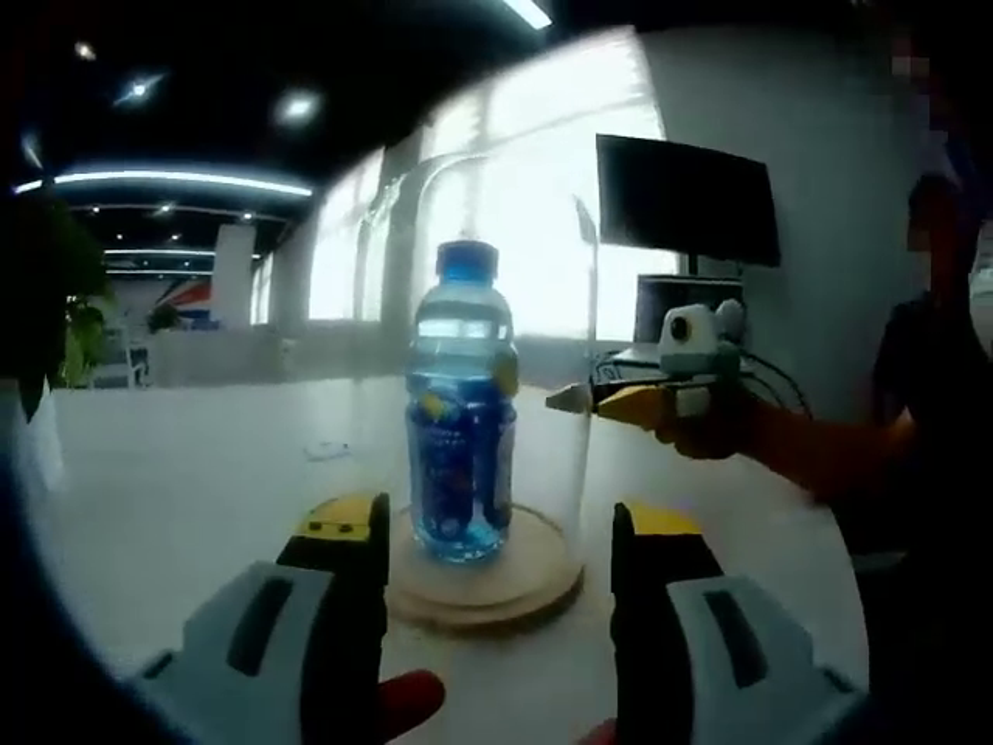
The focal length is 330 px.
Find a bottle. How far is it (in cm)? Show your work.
Position in the image: (463, 356)
Opposite edges: (410, 401), (511, 401)
Size in pixels = 511 − 410 = 101 px
Real size ≈ 6.0 cm
Distance = focal length × real size ÷ size in pixels = 330 × 6.0 ÷ 101 = 19.6 cm
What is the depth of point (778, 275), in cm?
86.0
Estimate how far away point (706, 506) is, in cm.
28.8
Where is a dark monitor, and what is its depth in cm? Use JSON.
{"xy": [677, 197], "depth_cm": 82.1}
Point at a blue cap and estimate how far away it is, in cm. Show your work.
Position in the image: (463, 259)
Opposite edges: (436, 259), (497, 259)
Size in pixels = 497 − 436 = 61 px
Real size ≈ 3.7 cm
Distance = focal length × real size ÷ size in pixels = 330 × 3.7 ÷ 61 = 20.0 cm
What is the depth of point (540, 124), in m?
1.455
